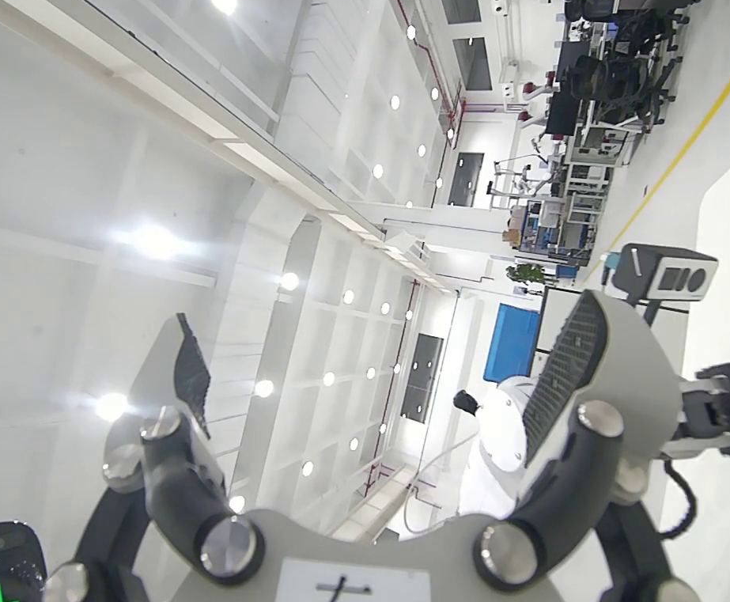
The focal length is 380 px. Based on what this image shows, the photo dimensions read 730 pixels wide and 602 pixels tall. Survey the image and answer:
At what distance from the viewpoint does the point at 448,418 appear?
6.855m

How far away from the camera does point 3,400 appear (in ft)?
8.668

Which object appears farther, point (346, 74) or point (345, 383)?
point (345, 383)

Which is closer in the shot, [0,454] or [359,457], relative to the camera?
[0,454]

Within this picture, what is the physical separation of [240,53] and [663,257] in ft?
15.051

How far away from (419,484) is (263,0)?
7585 millimetres

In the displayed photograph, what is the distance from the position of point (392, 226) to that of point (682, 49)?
379.9cm

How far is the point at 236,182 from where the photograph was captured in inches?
155.74

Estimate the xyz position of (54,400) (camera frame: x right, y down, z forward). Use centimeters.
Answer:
(-254.7, 82.4, 294.4)

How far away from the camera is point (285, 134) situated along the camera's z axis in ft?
13.584

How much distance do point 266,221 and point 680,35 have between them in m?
4.609

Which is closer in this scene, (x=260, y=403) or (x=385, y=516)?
(x=260, y=403)

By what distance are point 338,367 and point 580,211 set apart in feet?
14.727

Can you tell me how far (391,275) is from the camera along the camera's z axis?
6885mm

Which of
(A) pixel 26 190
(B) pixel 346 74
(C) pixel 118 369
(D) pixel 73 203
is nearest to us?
(A) pixel 26 190

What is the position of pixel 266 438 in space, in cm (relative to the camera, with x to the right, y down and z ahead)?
(-122.0, 175.4, 482.5)

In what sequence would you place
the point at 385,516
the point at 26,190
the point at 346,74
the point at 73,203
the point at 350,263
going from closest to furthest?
1. the point at 26,190
2. the point at 73,203
3. the point at 346,74
4. the point at 350,263
5. the point at 385,516

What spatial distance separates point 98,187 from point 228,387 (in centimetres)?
235.7

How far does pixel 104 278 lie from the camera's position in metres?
3.086

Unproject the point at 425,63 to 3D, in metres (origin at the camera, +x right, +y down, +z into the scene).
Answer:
(1.114, -4.234, 6.529)

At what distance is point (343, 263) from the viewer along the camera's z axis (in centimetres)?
569.8

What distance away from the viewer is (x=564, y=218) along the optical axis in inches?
232.28

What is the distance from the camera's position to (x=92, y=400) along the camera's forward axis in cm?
321.1
